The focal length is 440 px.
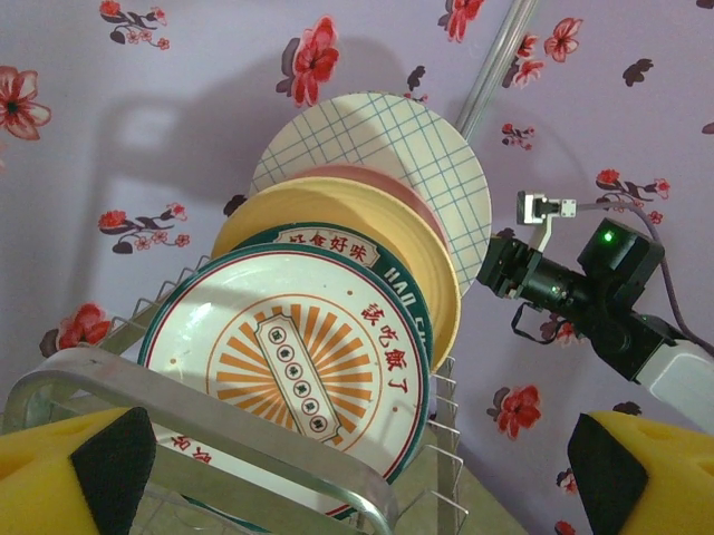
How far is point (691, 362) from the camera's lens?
1.318ft

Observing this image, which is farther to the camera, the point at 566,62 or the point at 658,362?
the point at 566,62

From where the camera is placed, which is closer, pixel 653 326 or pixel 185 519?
pixel 653 326

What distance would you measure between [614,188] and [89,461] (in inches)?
30.84

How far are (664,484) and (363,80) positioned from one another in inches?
26.63

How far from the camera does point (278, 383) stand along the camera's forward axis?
0.925ft

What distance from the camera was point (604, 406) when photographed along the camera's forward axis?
709 millimetres

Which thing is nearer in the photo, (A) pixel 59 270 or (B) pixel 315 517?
(B) pixel 315 517

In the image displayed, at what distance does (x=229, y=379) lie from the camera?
0.919 ft

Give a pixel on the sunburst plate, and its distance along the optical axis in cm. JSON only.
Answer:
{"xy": [295, 358], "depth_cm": 28.2}

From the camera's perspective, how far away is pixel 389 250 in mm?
331

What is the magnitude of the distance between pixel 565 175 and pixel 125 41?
2.189ft

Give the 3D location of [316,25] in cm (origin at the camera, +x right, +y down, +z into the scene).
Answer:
(-5.3, -31.7, 57.0)

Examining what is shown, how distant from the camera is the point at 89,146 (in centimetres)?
48.4

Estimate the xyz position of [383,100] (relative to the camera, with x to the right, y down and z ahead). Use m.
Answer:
(0.026, -0.163, 0.427)

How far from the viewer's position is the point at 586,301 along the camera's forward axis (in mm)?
473

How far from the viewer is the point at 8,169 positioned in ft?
1.474

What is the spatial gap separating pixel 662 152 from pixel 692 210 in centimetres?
9.6
